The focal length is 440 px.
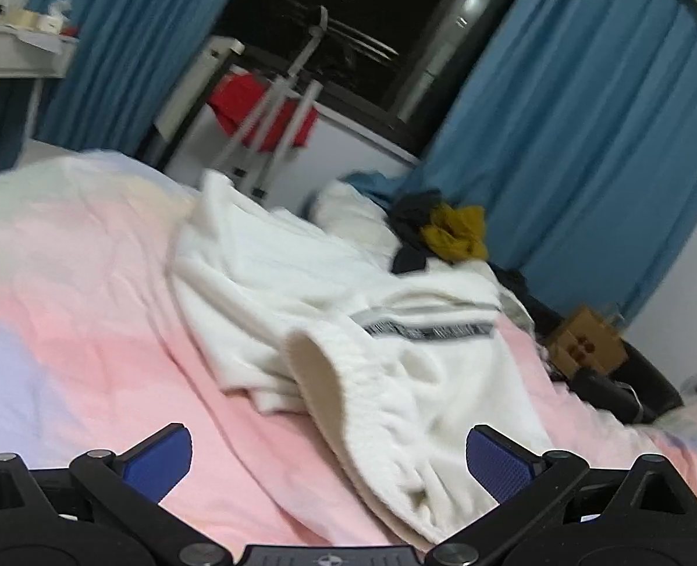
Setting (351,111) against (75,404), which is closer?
(75,404)

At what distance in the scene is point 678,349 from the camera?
5.248 ft

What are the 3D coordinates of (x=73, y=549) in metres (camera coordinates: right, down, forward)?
(-0.043, 0.041, 0.048)

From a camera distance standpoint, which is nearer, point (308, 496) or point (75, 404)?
point (75, 404)

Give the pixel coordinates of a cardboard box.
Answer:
[589,347]

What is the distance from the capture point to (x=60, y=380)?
0.235 meters

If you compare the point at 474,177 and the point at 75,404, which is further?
the point at 474,177

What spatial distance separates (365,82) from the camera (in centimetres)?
165.0

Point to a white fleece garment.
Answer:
(327, 315)

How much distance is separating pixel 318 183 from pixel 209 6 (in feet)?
2.732

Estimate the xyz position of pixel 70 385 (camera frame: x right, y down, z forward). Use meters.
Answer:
(-0.184, 0.065, 0.238)

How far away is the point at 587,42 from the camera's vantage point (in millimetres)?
1392

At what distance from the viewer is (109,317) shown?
1.061 feet

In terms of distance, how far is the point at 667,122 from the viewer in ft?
4.966

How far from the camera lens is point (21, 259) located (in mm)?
306

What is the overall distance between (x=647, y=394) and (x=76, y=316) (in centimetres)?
199.6

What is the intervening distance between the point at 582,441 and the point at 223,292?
0.654 m

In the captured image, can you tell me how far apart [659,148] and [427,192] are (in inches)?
47.81

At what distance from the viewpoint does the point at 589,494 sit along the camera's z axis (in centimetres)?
7.8
